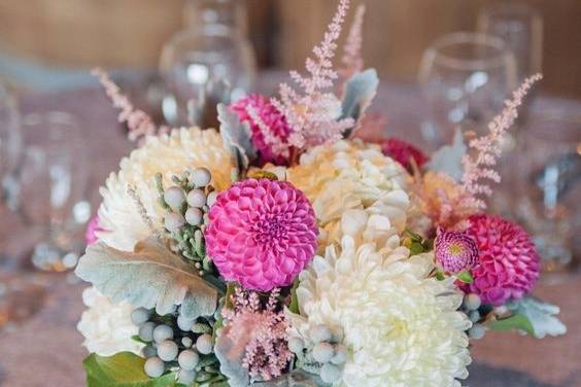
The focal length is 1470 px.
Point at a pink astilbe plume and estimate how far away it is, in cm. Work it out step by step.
Pixel: (490, 148)
Endpoints: (467, 204), (533, 75)
Apparent size = √((533 − 467)² + (204 − 75)²) = 145 px
True size ≈ 10.5 cm
Depth = focal length × true size / apparent size = 1470 × 10.5 / 145 = 106.4 cm
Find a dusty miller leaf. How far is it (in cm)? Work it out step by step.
Pixel: (147, 278)
Endpoints: (80, 258), (216, 298)
Apparent size = √((216 − 80)² + (298 − 258)²) = 142 px
True size ≈ 9.6 cm
Depth = focal length × true size / apparent size = 1470 × 9.6 / 142 = 99.4 cm
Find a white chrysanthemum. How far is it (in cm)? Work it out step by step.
Pixel: (144, 180)
Endpoints: (98, 233), (216, 132)
Apparent size = √((216 − 98)² + (233 − 132)²) = 155 px
True size ≈ 11.3 cm
Depth = focal length × true size / apparent size = 1470 × 11.3 / 155 = 107.2 cm
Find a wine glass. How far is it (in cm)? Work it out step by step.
Pixel: (52, 187)
Endpoints: (52, 111), (54, 270)
Apparent size = √((54 − 52)² + (270 − 111)²) = 159 px
True size ≈ 16.8 cm
Depth = focal length × true size / apparent size = 1470 × 16.8 / 159 = 155.3 cm
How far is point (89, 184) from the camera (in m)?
1.57
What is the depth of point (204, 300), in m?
0.99
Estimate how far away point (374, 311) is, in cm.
96.9
